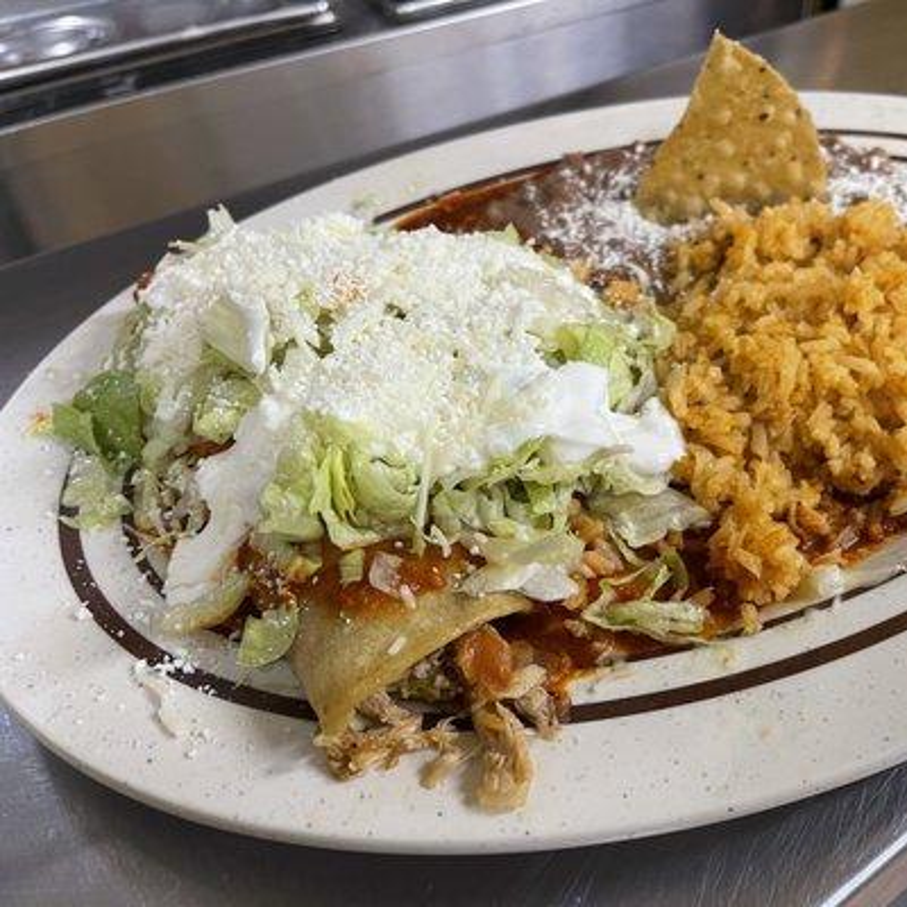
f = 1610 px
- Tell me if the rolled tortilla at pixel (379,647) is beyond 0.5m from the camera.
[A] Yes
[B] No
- [B] No
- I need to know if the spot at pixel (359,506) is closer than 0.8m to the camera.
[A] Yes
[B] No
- [A] Yes
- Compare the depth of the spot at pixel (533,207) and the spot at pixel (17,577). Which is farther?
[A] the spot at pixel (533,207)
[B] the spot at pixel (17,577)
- [A] the spot at pixel (533,207)
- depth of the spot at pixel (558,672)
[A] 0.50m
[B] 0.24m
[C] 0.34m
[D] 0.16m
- [C] 0.34m
